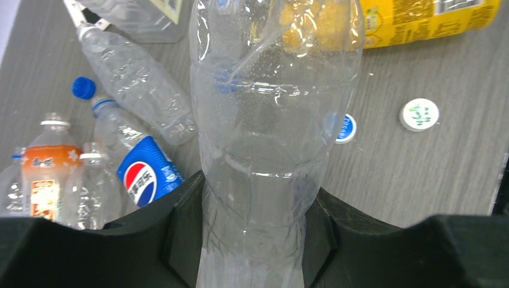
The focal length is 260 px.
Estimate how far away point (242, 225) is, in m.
0.096
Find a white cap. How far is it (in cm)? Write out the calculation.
Location: (419, 111)
Opposite edges: (412, 100), (426, 128)
Apparent span = sqrt((426 - 412)^2 + (128 - 100)^2) = 31 px
True span: about 2.9 cm
Depth = focal length * true span / apparent span = 260 * 2.9 / 31 = 24.3 cm
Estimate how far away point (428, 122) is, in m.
0.235
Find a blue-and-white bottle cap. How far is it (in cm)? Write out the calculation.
Location: (349, 128)
Opposite edges: (343, 143), (352, 118)
Apparent span = sqrt((352 - 343)^2 + (143 - 118)^2) = 27 px
True span: about 2.6 cm
Depth = focal length * true span / apparent span = 260 * 2.6 / 27 = 25.0 cm
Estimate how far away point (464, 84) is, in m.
0.240
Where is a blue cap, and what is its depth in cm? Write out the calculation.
Location: (83, 85)
Opposite edges: (72, 84), (95, 91)
Apparent span = sqrt((95 - 72)^2 + (91 - 84)^2) = 24 px
True span: about 3.2 cm
Depth = focal length * true span / apparent span = 260 * 3.2 / 24 = 34.7 cm
